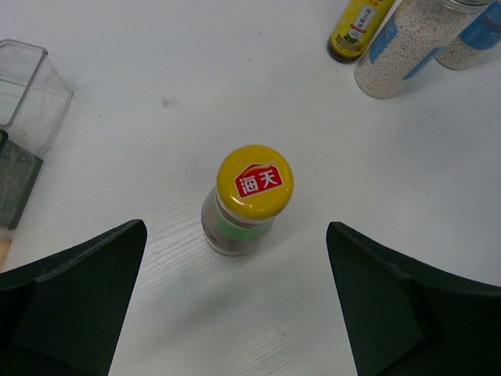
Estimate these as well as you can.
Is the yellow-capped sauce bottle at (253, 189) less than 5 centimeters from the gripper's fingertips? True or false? true
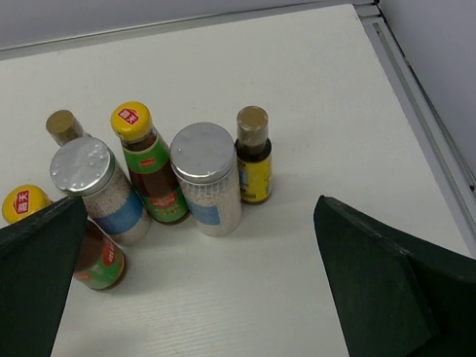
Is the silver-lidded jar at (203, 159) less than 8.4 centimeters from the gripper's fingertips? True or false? false
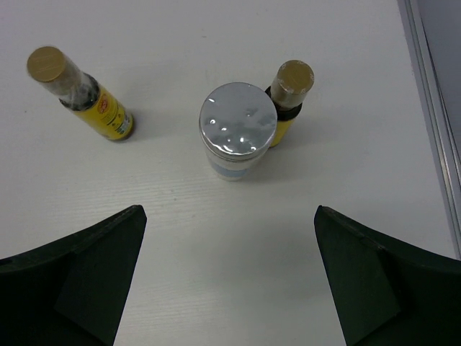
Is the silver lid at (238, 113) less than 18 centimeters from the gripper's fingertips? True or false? true
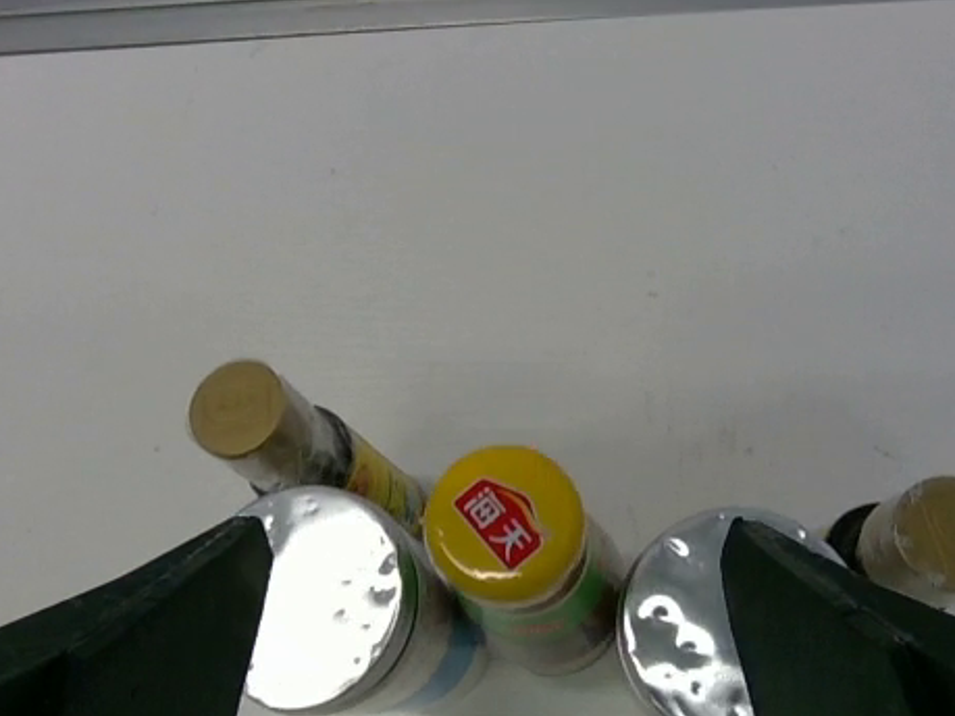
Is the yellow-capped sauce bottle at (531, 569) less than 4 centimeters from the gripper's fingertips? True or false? true
